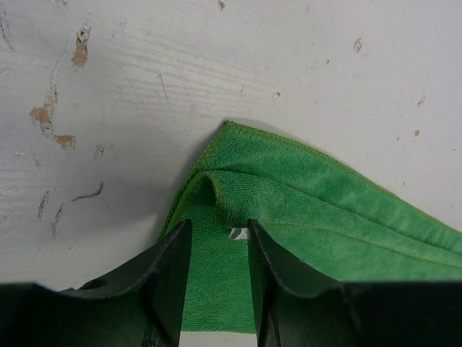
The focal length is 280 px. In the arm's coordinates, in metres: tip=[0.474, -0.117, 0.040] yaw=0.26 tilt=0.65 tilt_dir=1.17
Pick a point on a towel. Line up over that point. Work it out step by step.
Towel: at (325, 210)
Spot straight below the gripper: (206, 205)
Offset right in the image ≈ 0.094 m
Offset up in the image ≈ -0.023 m
Image right, in the arm's axes = (cos(yaw), sin(yaw)) = (cos(0.26), sin(0.26)) = (0.966, 0.257)
Image up, in the arm's axes = (-sin(yaw), cos(yaw)) = (-0.257, 0.966)
Move = offset right × image right + offset up × image up = 0.094 × (0.966, 0.257) + (-0.023) × (-0.257, 0.966) = (0.097, 0.002) m
Goal = tip + move = (0.474, -0.117) + (0.097, 0.002) = (0.571, -0.115) m
Distance to move = √(0.097² + 0.002²) = 0.097 m
Lined up already (within 0.02 m)? 0.097 ≥ 0.02, so no
